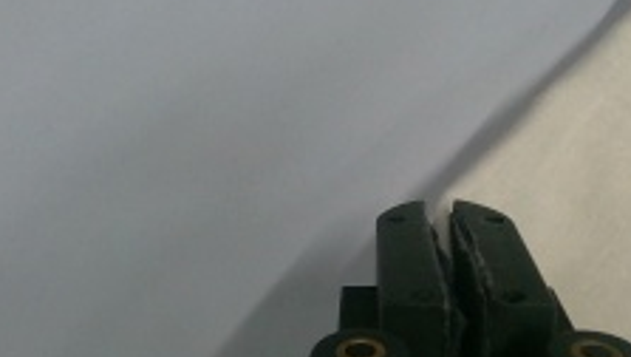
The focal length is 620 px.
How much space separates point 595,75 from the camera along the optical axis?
141mm

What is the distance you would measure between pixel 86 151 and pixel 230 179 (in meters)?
0.030

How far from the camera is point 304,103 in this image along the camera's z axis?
0.141 meters

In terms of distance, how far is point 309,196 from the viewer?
0.128 m

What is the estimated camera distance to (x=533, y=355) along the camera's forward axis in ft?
0.233

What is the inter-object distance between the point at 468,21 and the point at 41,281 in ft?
0.374

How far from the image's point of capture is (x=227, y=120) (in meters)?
0.137

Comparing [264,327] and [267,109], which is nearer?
[264,327]

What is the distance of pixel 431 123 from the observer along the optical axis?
139mm

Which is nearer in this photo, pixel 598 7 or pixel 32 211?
pixel 32 211

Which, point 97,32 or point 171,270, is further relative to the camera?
point 97,32

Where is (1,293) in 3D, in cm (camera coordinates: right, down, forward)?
(-5.6, 2.1, 11.5)

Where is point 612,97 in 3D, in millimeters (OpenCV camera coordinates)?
(69, -19, 137)

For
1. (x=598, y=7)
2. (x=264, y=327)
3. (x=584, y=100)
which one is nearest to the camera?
(x=264, y=327)

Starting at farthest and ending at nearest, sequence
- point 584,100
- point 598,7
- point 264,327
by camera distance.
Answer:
1. point 598,7
2. point 584,100
3. point 264,327

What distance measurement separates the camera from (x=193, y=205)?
0.126 metres

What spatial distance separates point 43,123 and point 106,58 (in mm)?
21

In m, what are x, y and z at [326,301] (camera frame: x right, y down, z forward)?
(0.002, 0.023, 0.116)

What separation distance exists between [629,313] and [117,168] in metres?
0.104

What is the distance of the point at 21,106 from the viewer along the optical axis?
137 millimetres

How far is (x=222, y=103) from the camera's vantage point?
0.458ft

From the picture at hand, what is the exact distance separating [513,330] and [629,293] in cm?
5.2
